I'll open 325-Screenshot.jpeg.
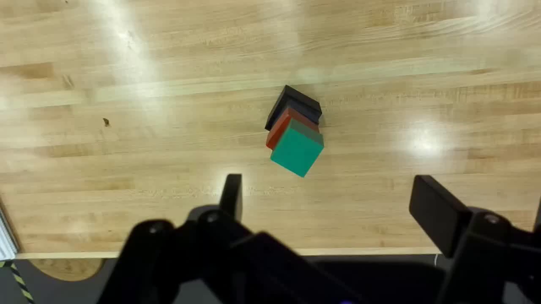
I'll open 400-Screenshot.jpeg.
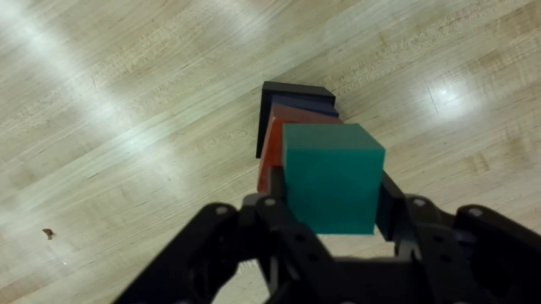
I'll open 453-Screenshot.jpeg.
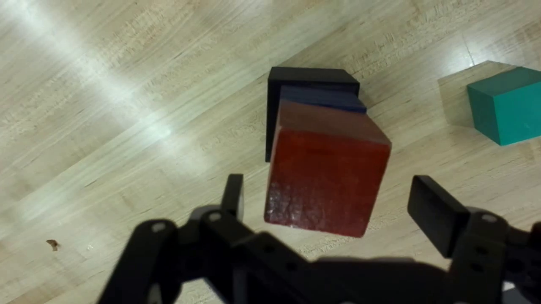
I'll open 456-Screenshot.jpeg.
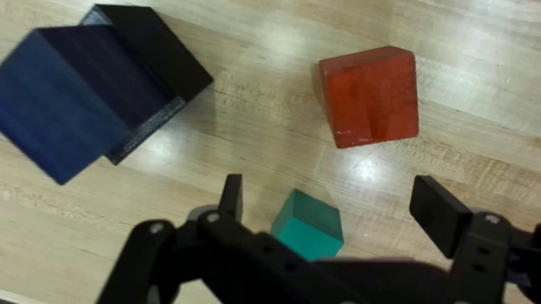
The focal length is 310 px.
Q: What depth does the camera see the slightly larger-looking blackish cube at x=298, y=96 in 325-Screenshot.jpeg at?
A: 489 millimetres
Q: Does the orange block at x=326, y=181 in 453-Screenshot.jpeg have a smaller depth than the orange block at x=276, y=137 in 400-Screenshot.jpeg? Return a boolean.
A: true
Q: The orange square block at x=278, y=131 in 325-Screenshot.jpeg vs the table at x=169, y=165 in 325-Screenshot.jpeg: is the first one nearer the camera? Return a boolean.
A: true
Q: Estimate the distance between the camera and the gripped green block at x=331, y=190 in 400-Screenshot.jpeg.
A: 145 millimetres
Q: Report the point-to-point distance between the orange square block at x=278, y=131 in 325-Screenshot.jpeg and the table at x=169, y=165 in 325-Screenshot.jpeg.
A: 298 millimetres
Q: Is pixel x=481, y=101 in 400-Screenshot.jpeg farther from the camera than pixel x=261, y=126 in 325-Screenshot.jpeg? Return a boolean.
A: false
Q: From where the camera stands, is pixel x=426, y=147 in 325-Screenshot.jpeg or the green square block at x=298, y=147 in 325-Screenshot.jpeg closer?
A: the green square block at x=298, y=147 in 325-Screenshot.jpeg
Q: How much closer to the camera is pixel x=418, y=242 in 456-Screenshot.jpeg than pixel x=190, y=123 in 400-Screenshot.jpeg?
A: 80 millimetres
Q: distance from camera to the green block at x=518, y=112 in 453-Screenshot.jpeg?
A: 239 millimetres
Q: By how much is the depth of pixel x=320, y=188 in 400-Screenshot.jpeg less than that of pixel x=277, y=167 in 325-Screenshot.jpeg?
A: 439 millimetres
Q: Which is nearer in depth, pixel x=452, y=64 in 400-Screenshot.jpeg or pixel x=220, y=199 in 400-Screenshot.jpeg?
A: pixel x=452, y=64 in 400-Screenshot.jpeg
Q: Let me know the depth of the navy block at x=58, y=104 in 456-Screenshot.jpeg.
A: 126 millimetres
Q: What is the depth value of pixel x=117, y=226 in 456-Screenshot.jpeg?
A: 298 millimetres
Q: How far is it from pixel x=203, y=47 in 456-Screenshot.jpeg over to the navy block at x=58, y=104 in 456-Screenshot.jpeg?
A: 119 millimetres
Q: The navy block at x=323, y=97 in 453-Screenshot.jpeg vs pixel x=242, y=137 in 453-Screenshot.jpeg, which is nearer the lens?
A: the navy block at x=323, y=97 in 453-Screenshot.jpeg
